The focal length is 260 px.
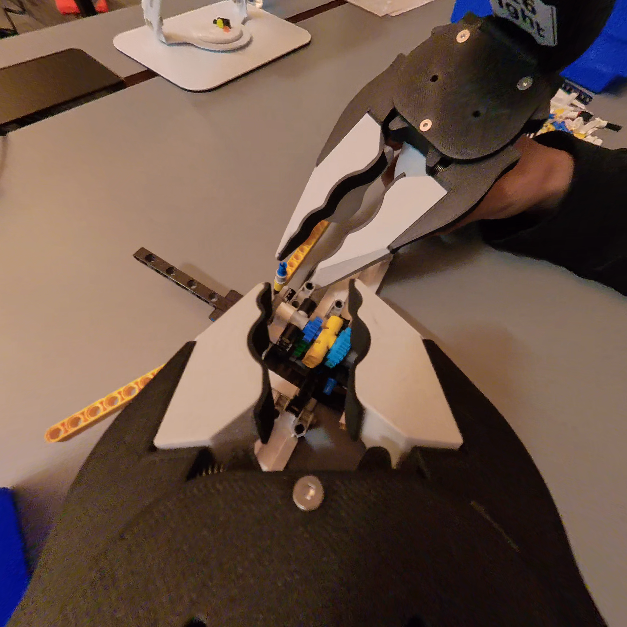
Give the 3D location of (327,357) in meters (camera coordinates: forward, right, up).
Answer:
(0.126, 0.007, -0.021)

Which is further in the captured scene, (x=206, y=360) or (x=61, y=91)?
(x=61, y=91)

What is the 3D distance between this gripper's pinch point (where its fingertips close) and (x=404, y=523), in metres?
0.12

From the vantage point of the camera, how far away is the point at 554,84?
0.394 feet

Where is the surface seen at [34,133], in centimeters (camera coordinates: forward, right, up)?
(25.2, -26.8, 17.3)

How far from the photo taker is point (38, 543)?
0.424 ft

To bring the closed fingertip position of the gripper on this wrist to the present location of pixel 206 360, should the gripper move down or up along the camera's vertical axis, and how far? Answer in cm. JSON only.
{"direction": "down", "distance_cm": 3.0}

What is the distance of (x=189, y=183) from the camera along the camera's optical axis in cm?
24.1

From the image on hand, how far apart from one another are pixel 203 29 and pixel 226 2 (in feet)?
0.37

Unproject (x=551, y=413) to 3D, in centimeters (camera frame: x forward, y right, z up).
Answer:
(17.7, 16.0, -6.7)

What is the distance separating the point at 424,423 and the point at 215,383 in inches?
2.30

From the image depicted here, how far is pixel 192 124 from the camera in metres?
0.28

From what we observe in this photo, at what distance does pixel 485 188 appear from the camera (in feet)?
0.43

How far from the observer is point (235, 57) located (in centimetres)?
33.5

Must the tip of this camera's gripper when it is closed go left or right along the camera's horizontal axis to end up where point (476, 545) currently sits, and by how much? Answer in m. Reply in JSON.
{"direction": "right", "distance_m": 0.027}

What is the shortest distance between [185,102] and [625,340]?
47.2 cm

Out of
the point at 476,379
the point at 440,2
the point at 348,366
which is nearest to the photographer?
the point at 348,366

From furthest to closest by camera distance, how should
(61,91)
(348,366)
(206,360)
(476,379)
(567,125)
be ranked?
(567,125), (61,91), (476,379), (348,366), (206,360)

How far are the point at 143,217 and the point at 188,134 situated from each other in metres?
0.12

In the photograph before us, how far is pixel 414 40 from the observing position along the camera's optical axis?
1.332 feet

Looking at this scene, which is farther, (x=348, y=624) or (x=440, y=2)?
(x=440, y=2)

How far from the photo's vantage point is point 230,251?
0.698ft

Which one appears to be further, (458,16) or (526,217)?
(458,16)

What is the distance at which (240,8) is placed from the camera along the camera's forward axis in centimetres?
37.3

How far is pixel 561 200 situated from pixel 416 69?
0.14m

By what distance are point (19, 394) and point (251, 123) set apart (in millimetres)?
307

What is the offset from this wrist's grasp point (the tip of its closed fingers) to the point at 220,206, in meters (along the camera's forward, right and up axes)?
(0.080, -0.082, 0.080)
